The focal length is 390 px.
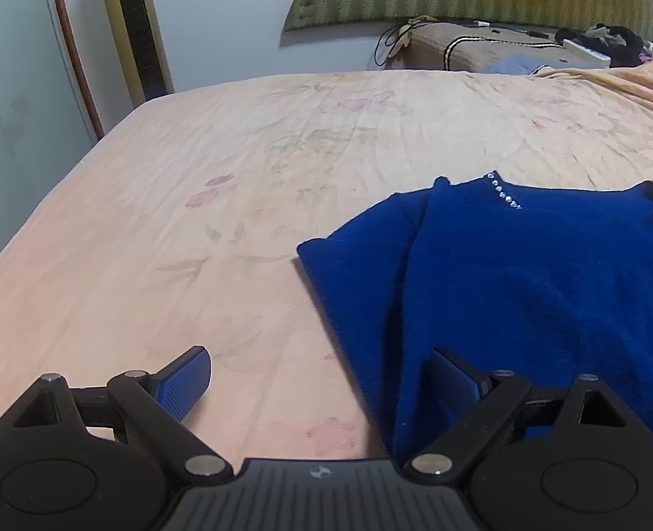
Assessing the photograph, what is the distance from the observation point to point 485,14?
1.10 m

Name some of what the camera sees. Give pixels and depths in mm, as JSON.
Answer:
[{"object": "blue sweater", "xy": [557, 287], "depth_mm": 191}, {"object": "pink bedsheet", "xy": [200, 205], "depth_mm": 300}]

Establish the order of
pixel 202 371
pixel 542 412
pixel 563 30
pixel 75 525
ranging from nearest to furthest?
pixel 75 525
pixel 542 412
pixel 202 371
pixel 563 30

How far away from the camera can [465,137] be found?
1.168 feet

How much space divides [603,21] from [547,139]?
61.17 inches

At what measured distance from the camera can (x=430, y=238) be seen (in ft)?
0.71

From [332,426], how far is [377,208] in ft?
0.49

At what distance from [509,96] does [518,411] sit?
486mm

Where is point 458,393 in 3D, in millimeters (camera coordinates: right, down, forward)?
(41, 39, 111)

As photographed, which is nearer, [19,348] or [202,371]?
[202,371]

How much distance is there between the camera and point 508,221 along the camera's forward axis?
0.759 feet

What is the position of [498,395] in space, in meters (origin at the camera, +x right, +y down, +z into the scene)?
(0.042, 0.031, 0.084)

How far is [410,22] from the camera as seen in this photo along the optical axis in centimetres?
106.9

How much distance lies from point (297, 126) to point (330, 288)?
247mm

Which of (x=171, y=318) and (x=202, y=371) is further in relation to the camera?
(x=171, y=318)

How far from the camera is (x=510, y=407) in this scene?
7.8 cm

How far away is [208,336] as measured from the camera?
20.6 centimetres

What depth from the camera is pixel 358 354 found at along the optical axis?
0.593ft
